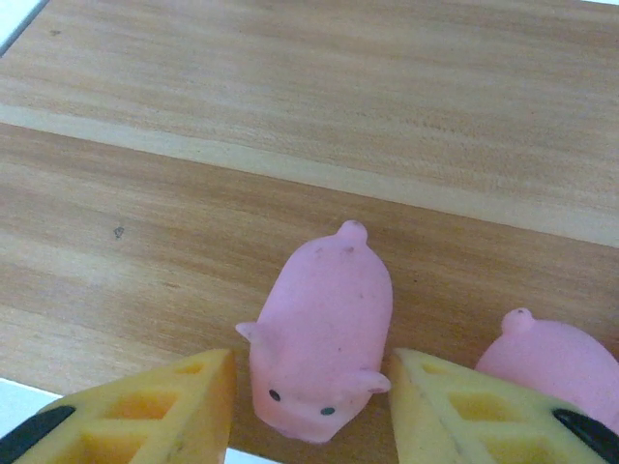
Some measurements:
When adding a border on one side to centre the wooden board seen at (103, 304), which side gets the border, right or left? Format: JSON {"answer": "left"}
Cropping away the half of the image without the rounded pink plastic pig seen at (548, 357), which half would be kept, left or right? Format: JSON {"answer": "right"}
